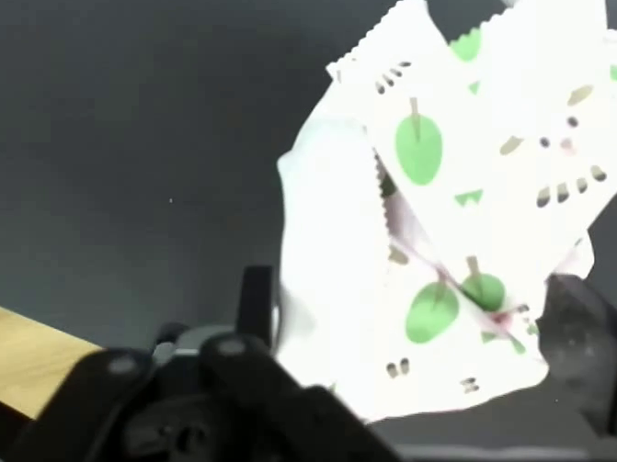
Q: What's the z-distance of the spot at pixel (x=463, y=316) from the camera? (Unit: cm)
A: 16.9 centimeters
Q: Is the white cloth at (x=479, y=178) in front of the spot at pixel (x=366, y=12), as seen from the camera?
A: Yep
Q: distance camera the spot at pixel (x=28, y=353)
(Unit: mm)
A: 1463 millimeters
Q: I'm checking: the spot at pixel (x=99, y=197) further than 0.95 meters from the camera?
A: Nope
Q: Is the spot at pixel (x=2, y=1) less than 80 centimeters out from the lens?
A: Yep
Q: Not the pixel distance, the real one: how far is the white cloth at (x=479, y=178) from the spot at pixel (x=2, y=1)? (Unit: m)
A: 0.322 meters
